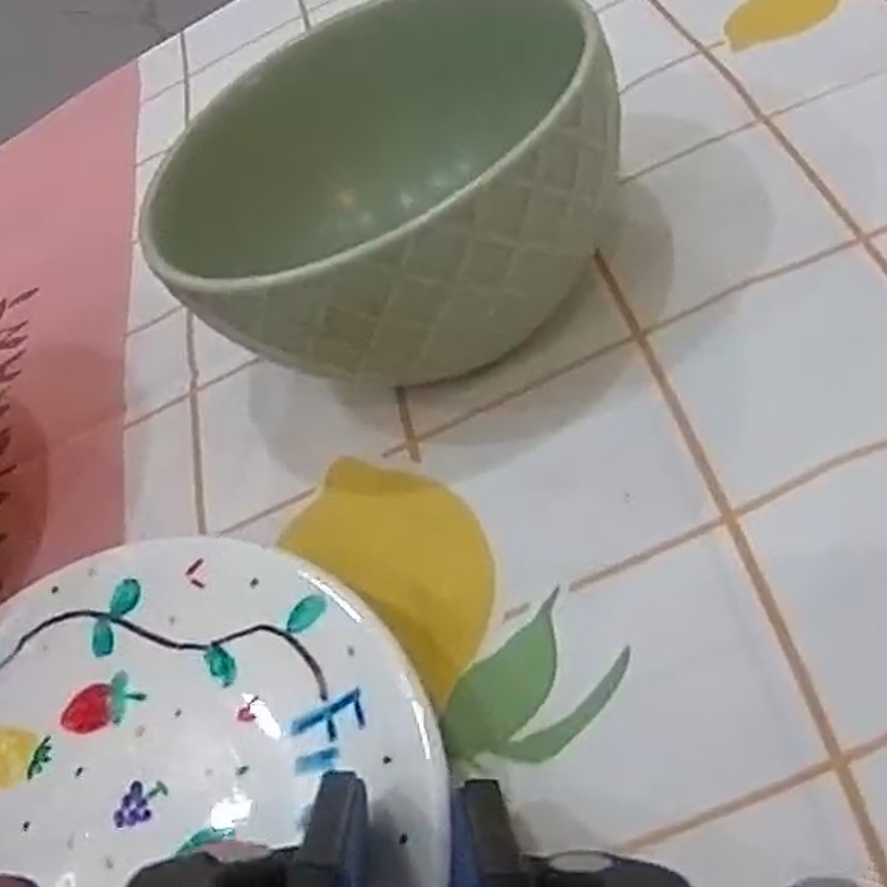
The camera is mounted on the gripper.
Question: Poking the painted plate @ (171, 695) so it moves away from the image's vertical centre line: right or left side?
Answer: right

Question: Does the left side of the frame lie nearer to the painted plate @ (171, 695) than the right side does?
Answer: yes

